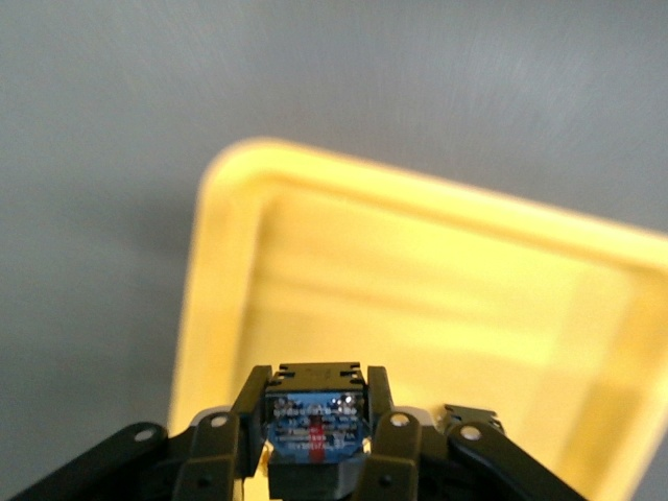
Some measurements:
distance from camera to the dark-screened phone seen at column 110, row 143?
not in the image

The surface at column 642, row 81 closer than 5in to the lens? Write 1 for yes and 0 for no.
0

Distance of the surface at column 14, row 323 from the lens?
11.0in

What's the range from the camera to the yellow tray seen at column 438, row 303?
9.7in

